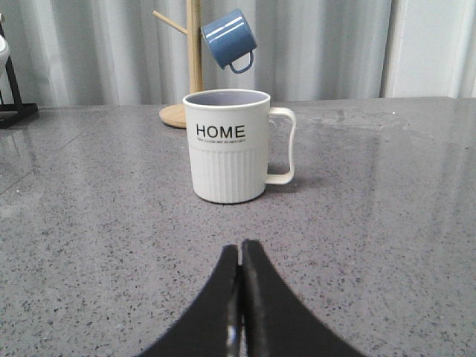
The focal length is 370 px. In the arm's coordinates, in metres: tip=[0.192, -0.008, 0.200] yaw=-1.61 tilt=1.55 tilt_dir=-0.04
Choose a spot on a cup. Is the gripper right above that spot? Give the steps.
Cup: pixel (227, 119)
Spot straight below the gripper: below the picture
Gap right in the picture ≈ -0.013 m
Gap up in the picture ≈ 0.214 m
Picture right, in the arm's axes = (cos(yaw), sin(yaw)) = (cos(-1.61), sin(-1.61)) = (-0.039, -0.999)
Picture up, in the arm's axes = (-sin(yaw), cos(yaw)) = (0.999, -0.039)
Move = gap right × picture right + gap up × picture up = -0.013 × (-0.039, -0.999) + 0.214 × (0.999, -0.039) = (0.214, 0.005) m
New position = tip + move = (0.192, -0.008) + (0.214, 0.005) = (0.406, -0.003) m
Distance to move = √(0.214² + 0.005²) = 0.214 m
Lined up (within 0.02 m)? 0.214 ≥ 0.02, so no
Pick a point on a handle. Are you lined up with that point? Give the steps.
Handle: pixel (273, 178)
Spot straight below the gripper: below the picture
Gap right in the picture ≈ 0.028 m
Gap up in the picture ≈ 0.247 m
Picture right, in the arm's axes = (cos(yaw), sin(yaw)) = (cos(-1.61), sin(-1.61)) = (-0.039, -0.999)
Picture up, in the arm's axes = (-sin(yaw), cos(yaw)) = (0.999, -0.039)
Move = gap right × picture right + gap up × picture up = 0.028 × (-0.039, -0.999) + 0.247 × (0.999, -0.039) = (0.246, -0.038) m
New position = tip + move = (0.192, -0.008) + (0.246, -0.038) = (0.438, -0.046) m
Distance to move = √(0.246² + (-0.038)²) = 0.249 m
Lined up (within 0.02 m)? 0.249 ≥ 0.02, so no
